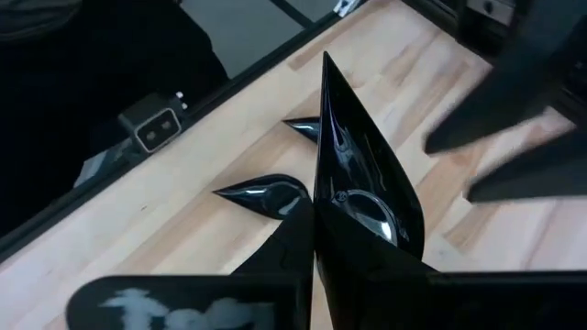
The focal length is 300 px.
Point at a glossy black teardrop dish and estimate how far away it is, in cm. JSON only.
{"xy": [270, 193], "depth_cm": 30.4}
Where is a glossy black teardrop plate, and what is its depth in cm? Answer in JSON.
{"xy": [363, 183], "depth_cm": 11.2}
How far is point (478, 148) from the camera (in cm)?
37.8
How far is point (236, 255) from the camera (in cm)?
29.1
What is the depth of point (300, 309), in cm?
3.5
